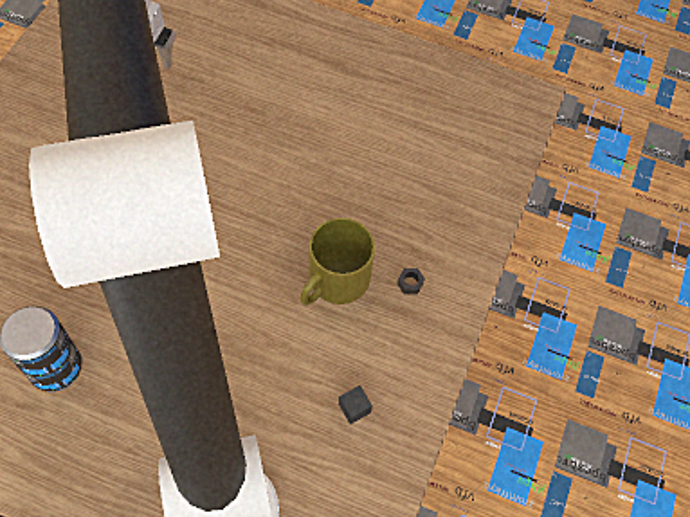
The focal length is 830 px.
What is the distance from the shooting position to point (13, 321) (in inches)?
38.18

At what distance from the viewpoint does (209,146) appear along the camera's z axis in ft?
4.053

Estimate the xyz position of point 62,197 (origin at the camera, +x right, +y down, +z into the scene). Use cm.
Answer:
(-16.5, -3.6, 49.4)

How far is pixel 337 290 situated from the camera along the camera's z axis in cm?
109.0

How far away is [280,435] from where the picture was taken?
1.045m

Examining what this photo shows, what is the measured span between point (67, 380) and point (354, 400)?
35.2 centimetres

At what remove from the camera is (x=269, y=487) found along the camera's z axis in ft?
3.220

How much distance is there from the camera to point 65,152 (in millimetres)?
510

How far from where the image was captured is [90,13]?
627mm

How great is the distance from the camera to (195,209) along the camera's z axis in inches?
19.97

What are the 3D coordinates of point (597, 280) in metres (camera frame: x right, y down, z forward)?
(0.561, 0.048, 1.841)
